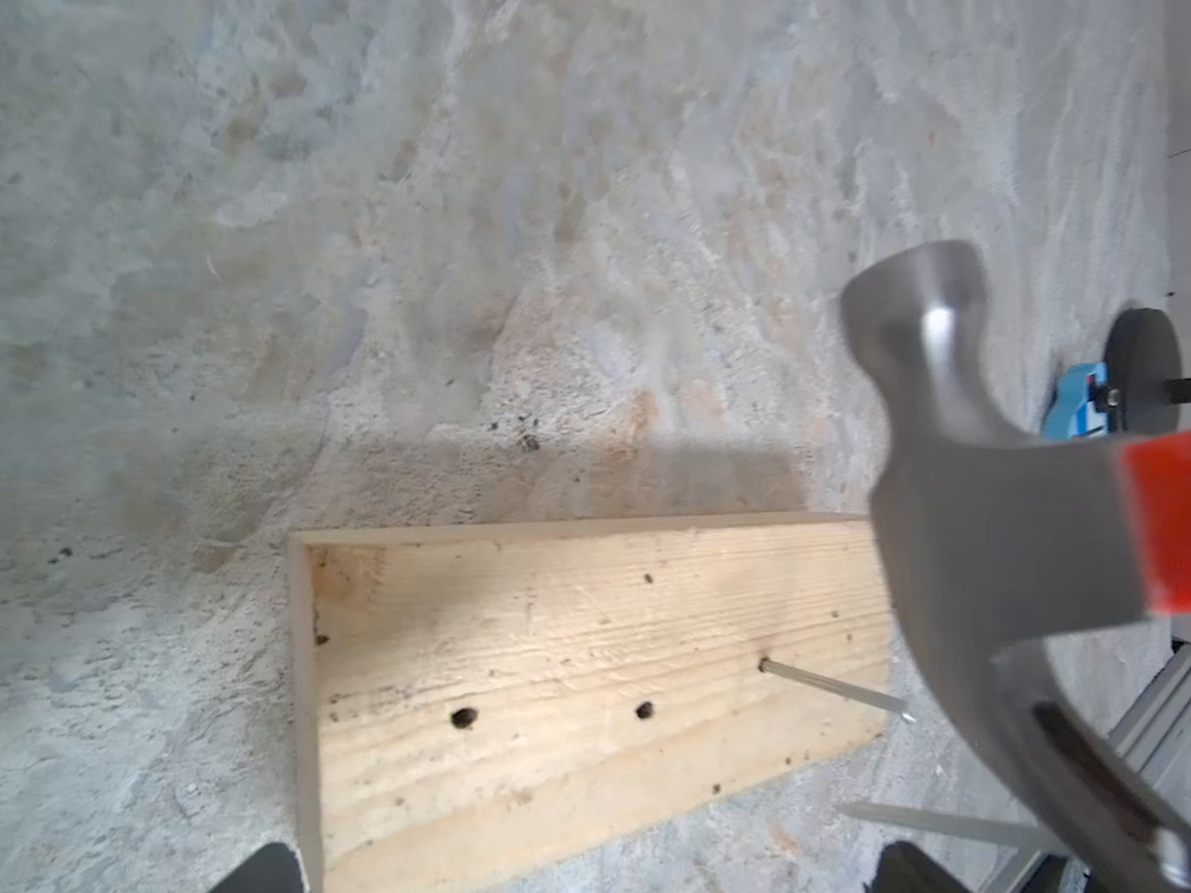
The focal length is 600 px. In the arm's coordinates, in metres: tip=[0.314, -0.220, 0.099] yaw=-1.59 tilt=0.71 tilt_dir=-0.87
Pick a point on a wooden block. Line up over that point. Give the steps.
Wooden block: at (546, 683)
Spot straight below the gripper: (477, 759)
Gap right in the image ≈ 0.018 m
Gap up in the image ≈ 0.013 m
Image right, in the arm's axes = (cos(yaw), sin(yaw)) = (cos(-1.59), sin(-1.59)) = (-0.019, -1.000)
Image up, in the arm's axes = (-sin(yaw), cos(yaw)) = (1.000, -0.019)
Move = gap right · image right + gap up · image up = 0.018 · (-0.019, -1.000) + 0.013 · (1.000, -0.019) = (0.013, -0.018) m
Goal = tip + move = (0.314, -0.220) + (0.013, -0.018) = (0.327, -0.238) m
Distance to move = √(0.013² + (-0.018)²) = 0.022 m
Lined up before the move (within 0.02 m)? 0.022 ≥ 0.02, so no
